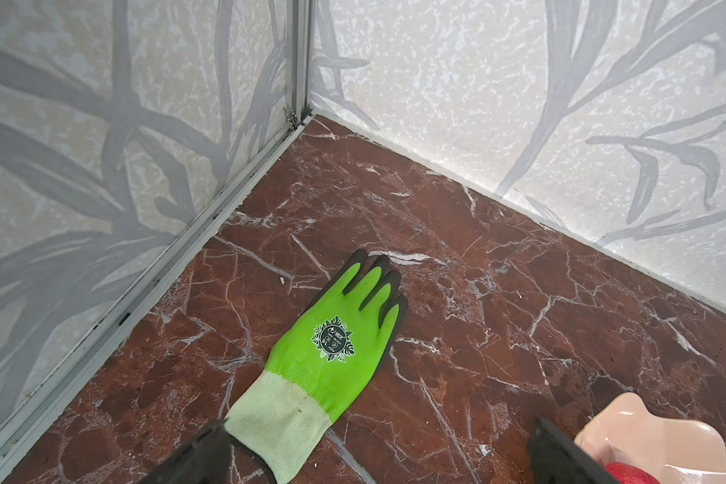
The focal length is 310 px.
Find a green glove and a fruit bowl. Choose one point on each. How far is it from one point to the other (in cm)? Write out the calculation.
Green glove: at (323, 361), depth ≈ 31.4 cm
Fruit bowl: at (676, 448), depth ≈ 33.2 cm
Difference across the image ≈ 39.1 cm
Depth difference = 33.2 - 31.4 = 1.8 cm
Total distance = √(difference across the image² + depth difference²) = √(39.1² + 1.8²) = 39.1 cm
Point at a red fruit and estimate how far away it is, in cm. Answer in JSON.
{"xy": [639, 482], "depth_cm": 29.1}
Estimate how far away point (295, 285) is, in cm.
36.2
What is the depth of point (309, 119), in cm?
51.1
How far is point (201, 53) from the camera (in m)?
0.33
